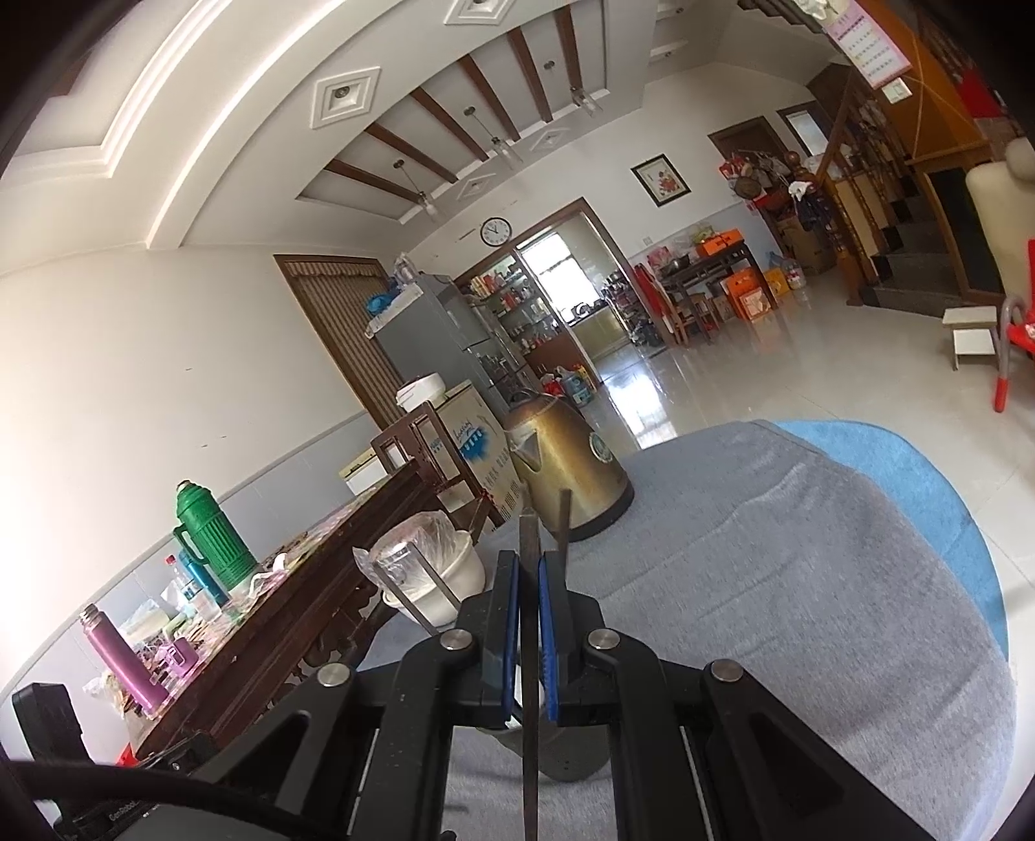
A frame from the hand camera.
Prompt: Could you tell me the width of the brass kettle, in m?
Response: 0.118

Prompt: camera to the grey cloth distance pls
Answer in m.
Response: 0.319

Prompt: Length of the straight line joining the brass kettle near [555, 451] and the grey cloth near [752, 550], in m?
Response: 0.269

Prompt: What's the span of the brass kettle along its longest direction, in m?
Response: 0.200

